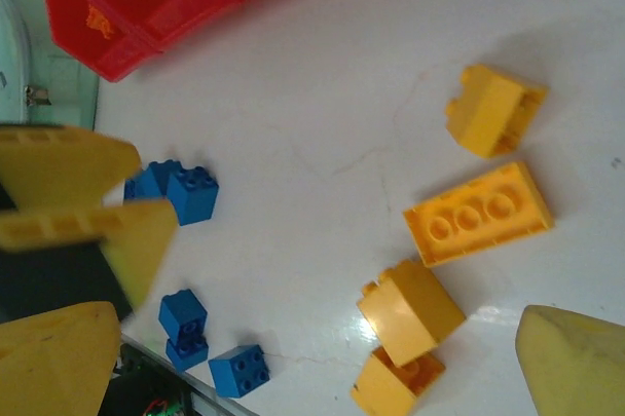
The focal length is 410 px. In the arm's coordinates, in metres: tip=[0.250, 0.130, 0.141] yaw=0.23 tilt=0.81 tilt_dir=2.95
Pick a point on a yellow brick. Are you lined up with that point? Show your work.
Yellow brick: at (498, 209)
Spot straight below the gripper: (505, 222)
Offset right in the picture: about -0.004 m
Offset up in the picture: about 0.006 m
Picture right, in the arm's axes = (cos(yaw), sin(yaw)) = (cos(0.23), sin(0.23)) = (0.974, 0.228)
Picture up, in the arm's axes = (-sin(yaw), cos(yaw)) = (-0.228, 0.974)
Move = offset right * picture right + offset up * picture up = -0.004 * (0.974, 0.228) + 0.006 * (-0.228, 0.974) = (-0.005, 0.005) m
Goal = tip + move = (0.250, 0.130) + (-0.005, 0.005) = (0.245, 0.135) m
Distance to move = sqrt((-0.005)^2 + 0.005^2) = 0.007 m
Lined up (within 0.02 m)? 0.007 < 0.02, so yes
